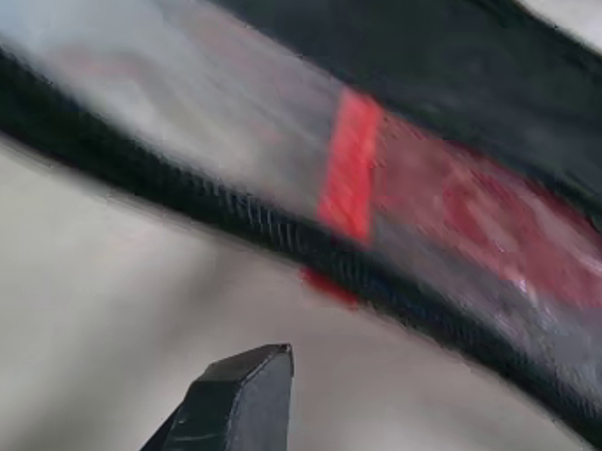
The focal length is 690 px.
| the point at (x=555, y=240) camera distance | 0.22 metres. |
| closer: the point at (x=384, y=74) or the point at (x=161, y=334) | The point at (x=161, y=334). |
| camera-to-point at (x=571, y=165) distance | 0.25 metres. |
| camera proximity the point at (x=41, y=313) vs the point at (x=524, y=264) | The point at (x=41, y=313). |
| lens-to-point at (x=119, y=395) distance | 0.16 metres. |
